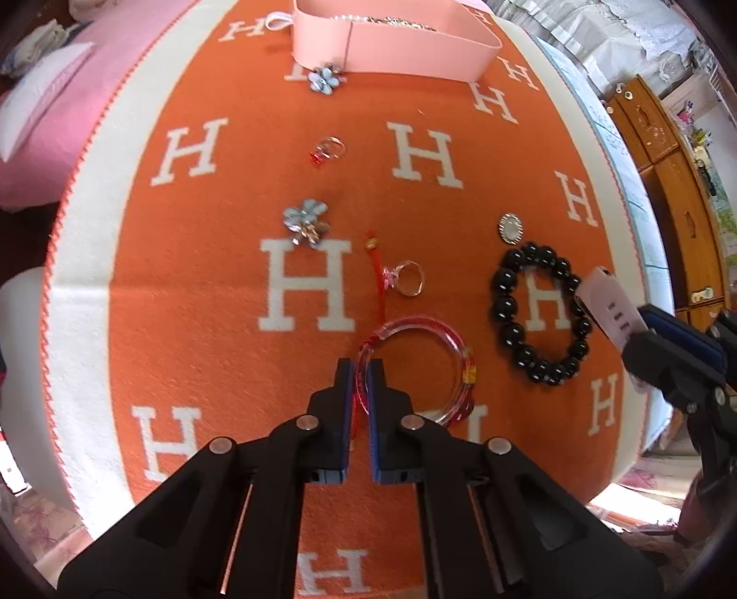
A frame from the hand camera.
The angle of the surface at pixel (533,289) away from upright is 90°.
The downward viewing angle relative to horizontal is 76°.
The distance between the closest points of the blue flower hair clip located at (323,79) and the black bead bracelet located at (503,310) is 15.1 cm.
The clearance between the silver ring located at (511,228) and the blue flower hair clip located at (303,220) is 10.3 cm.
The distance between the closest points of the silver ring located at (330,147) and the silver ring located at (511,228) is 10.2 cm.
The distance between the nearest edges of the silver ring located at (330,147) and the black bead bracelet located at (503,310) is 10.8 cm.
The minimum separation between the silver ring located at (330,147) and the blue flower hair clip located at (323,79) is 4.1 cm.
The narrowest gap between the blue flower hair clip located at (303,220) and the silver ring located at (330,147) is 3.6 cm.
